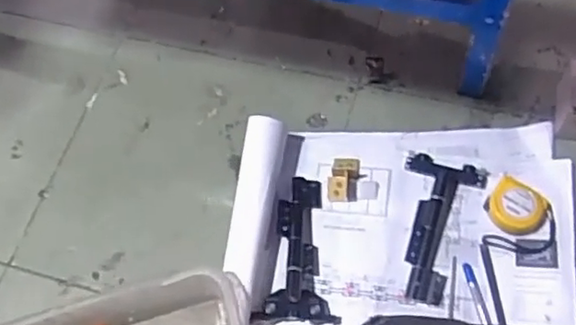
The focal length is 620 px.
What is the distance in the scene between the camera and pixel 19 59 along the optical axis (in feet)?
3.296

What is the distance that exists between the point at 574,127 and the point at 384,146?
0.829 ft

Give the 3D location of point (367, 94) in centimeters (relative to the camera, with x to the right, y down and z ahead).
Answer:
(11.9, -10.2, 92.7)

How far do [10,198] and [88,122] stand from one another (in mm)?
155

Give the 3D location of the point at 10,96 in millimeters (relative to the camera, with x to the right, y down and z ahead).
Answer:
(-431, -103, 980)

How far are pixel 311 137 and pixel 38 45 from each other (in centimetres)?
47.9

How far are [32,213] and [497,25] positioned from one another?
26.79 inches

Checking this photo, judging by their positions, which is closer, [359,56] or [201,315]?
[201,315]

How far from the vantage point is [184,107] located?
37.51 inches

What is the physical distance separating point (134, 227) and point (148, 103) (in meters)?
0.198

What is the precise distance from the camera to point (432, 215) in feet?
2.641

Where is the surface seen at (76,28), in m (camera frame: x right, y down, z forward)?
(-0.345, -0.220, 1.027)

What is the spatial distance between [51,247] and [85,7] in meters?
0.405

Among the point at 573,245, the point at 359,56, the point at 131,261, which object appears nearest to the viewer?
the point at 573,245

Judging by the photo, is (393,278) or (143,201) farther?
(143,201)

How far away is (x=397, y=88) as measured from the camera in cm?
93.0

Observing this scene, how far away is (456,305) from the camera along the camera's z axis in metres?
0.772

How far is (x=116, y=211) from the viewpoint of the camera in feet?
2.944

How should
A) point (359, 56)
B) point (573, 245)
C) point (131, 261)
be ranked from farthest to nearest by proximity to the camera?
1. point (359, 56)
2. point (131, 261)
3. point (573, 245)

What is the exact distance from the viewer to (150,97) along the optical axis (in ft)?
3.157

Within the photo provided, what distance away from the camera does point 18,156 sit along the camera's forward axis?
0.939 m

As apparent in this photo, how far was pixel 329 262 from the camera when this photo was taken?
819mm

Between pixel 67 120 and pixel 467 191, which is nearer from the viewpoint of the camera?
pixel 467 191
